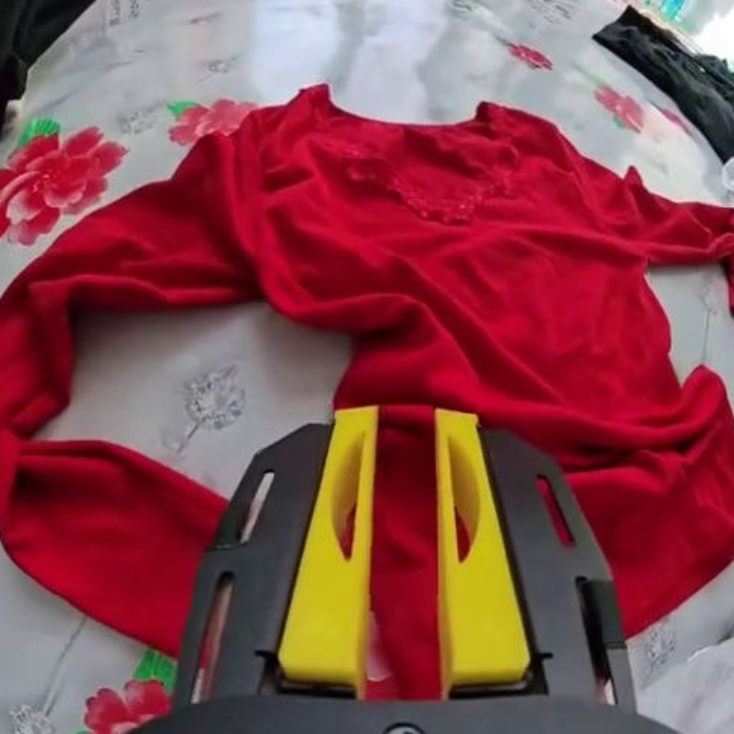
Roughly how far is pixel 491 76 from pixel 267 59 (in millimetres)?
338

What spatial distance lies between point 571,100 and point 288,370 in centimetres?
67.4

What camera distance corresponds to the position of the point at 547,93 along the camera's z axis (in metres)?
0.59

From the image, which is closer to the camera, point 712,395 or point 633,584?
point 633,584

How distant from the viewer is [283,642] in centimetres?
6.2

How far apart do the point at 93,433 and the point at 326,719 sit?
0.30 meters

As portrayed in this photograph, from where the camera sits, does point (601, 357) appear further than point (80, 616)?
Yes

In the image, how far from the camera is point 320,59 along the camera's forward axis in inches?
19.79

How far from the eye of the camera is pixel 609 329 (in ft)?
1.24

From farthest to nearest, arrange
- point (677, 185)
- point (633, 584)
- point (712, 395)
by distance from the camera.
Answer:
point (677, 185) > point (712, 395) > point (633, 584)

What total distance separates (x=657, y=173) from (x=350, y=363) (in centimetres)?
64.0

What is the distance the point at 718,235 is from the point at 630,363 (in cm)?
37.4

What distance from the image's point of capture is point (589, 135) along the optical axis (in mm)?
558

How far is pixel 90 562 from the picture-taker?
234 mm

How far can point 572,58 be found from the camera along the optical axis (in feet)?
2.33

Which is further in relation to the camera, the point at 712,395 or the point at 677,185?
the point at 677,185

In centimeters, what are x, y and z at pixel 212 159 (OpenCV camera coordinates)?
(-14.1, -18.7, 35.1)

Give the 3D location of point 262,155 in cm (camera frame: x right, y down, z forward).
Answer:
(-10.3, -20.4, 38.2)

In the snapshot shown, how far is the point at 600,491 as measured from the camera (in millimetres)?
297

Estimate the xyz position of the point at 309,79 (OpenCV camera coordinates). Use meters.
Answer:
(-0.080, -0.365, 0.477)

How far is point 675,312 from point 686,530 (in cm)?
26.6

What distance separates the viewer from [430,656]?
242 mm

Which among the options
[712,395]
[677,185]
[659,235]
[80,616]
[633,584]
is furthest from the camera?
[677,185]
